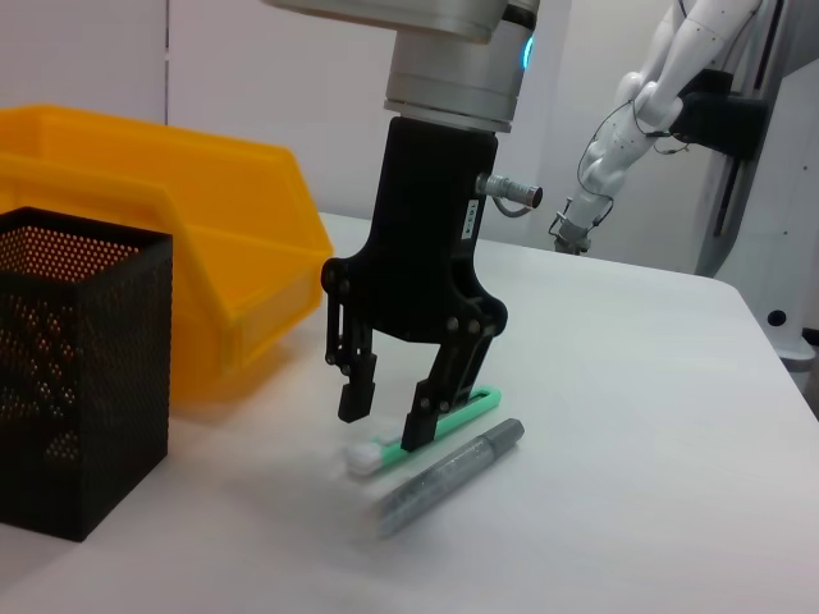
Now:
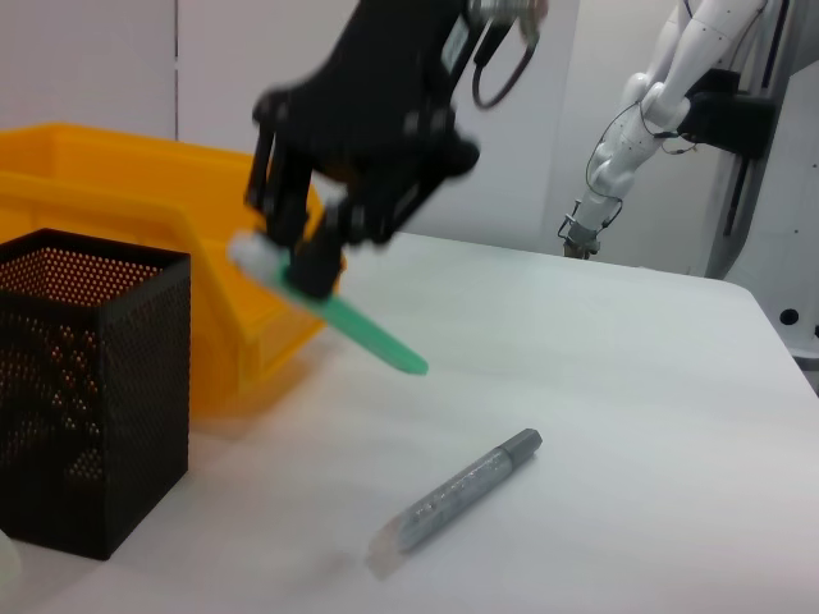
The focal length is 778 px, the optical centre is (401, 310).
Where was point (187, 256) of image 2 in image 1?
[169, 237]
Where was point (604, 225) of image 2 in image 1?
[595, 224]
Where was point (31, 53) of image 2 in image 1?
[20, 35]
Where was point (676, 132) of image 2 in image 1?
[668, 132]
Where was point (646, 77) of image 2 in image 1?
[640, 76]
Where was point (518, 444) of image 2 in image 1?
[501, 434]
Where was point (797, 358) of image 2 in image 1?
[785, 360]
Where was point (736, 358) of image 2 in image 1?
[721, 354]
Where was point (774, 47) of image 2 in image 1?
[768, 49]
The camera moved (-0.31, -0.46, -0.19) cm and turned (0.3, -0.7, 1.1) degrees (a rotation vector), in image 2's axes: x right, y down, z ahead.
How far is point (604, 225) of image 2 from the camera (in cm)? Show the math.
In image 1: (595, 224)
Lens distortion: small
Corrected for the turn = (595, 224) rotated by (-0.3, 0.7, -1.1) degrees = (603, 224)
Parallax in x = 603 − 604 = -1 px, too small to triangulate
Depth ≈ 195.9 cm
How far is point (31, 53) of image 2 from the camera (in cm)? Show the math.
In image 1: (20, 35)
Lens distortion: small
Corrected for the turn = (20, 35) rotated by (-0.3, 0.7, -1.1) degrees = (27, 48)
Parallax in y = 48 − 53 = -5 px, too small to triangulate
Depth ≈ 82.2 cm
